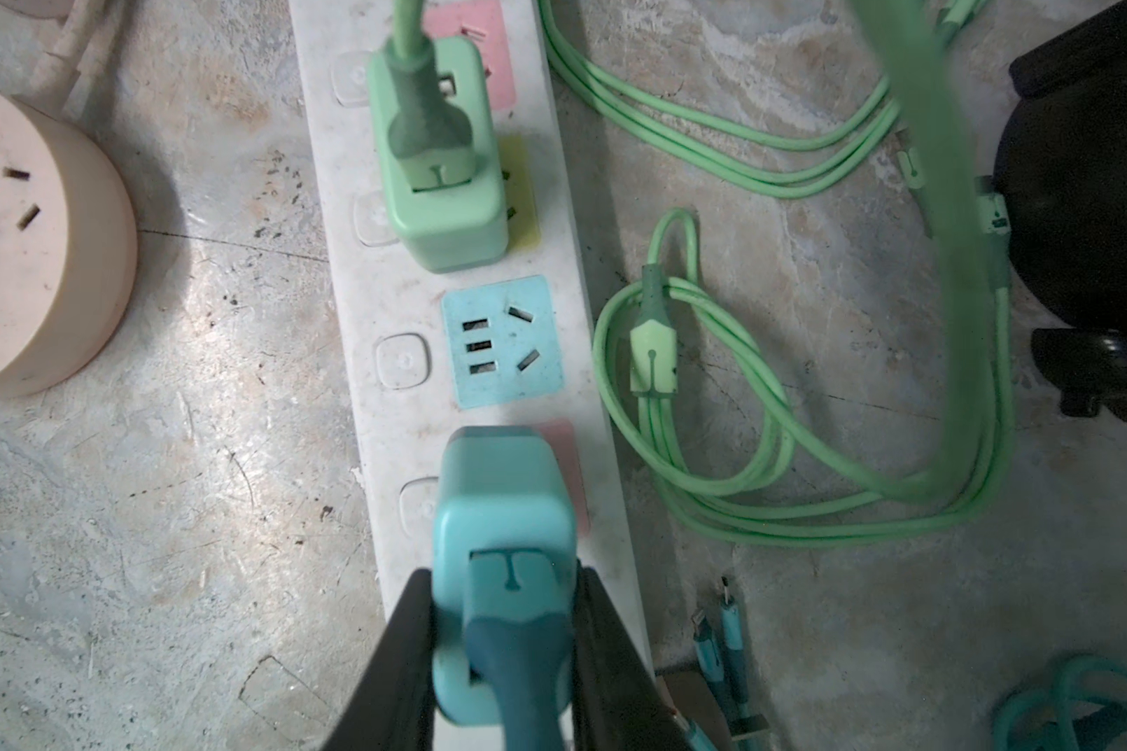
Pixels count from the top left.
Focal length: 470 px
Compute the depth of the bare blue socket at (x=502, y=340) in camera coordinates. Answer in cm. 14.5 cm
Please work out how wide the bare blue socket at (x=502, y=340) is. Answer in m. 0.033 m
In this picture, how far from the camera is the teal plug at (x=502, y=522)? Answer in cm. 8.1 cm
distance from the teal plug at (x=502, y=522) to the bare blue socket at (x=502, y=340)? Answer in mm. 69 mm
